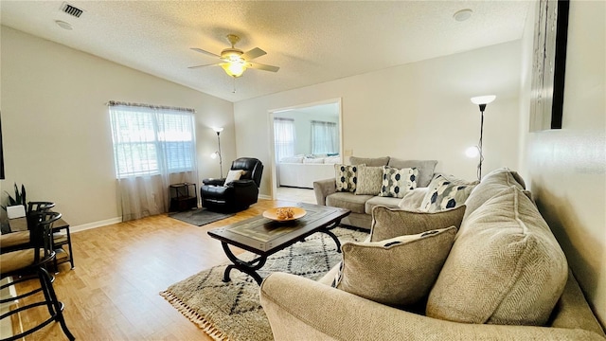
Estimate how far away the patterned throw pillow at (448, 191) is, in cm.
175.7
